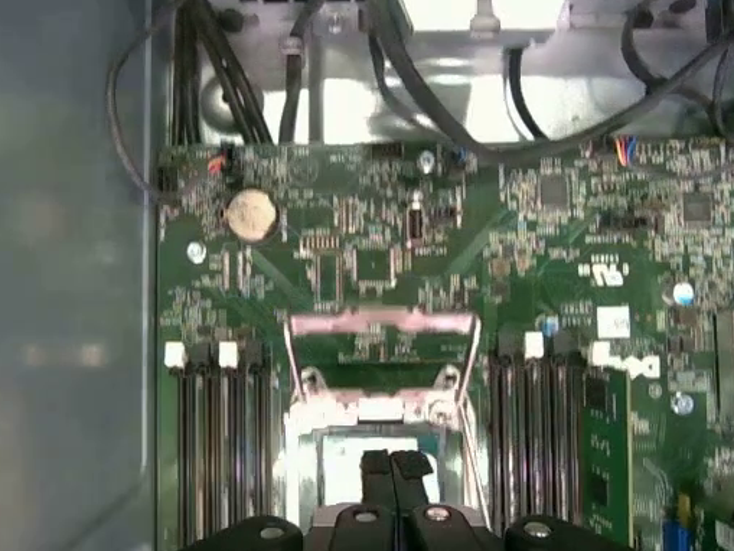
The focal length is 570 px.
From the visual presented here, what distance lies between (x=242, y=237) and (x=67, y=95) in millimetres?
83

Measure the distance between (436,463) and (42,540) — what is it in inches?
5.30

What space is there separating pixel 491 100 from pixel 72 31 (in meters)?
0.16

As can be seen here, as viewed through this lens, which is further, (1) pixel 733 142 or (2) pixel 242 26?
(2) pixel 242 26

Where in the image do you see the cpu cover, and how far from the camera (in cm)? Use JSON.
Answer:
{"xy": [381, 326], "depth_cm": 23.2}

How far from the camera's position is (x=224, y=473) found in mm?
230

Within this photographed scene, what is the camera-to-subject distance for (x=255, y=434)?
0.751ft

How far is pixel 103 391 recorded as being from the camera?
190 millimetres

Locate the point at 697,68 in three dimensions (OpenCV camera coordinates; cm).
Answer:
(12.5, -7.8, 21.4)

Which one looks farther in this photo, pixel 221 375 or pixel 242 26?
pixel 242 26

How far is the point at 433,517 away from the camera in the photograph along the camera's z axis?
11.6 centimetres

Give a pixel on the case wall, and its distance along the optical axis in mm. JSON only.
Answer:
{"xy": [29, 267], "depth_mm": 148}

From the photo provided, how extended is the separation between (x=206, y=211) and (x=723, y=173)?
0.21 metres

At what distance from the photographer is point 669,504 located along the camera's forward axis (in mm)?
230

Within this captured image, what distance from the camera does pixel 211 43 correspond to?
0.24 meters

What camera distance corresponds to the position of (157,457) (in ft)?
0.75

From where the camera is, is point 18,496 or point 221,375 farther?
point 221,375

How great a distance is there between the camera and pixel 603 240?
233 millimetres

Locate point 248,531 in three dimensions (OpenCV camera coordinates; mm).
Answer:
(-23, 49, 110)
